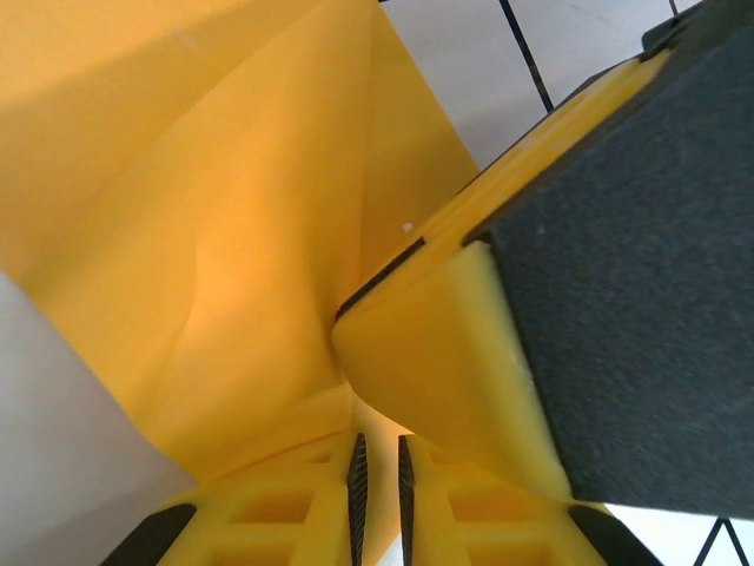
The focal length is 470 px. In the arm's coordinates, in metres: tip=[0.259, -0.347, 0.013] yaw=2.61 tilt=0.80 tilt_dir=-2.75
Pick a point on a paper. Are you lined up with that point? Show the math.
Paper: at (236, 236)
Where the gripper would land if lowered vertically: (367, 450)
Offset right in the picture ≈ -0.029 m
Offset up in the picture ≈ 0.042 m
Picture right, in the arm's axes = (cos(yaw), sin(yaw)) = (cos(2.61), sin(2.61)) = (-0.862, 0.507)
Picture up, in the arm's axes = (-sin(yaw), cos(yaw)) = (-0.507, -0.862)
Move = offset right × picture right + offset up × picture up = -0.029 × (-0.862, 0.507) + 0.042 × (-0.507, -0.862) = (0.004, -0.051) m
Goal = tip + move = (0.259, -0.347) + (0.004, -0.051) = (0.263, -0.398) m
Distance to move = √(0.004² + (-0.051)²) = 0.051 m
Lined up (within 0.02 m)? 0.051 ≥ 0.02, so no
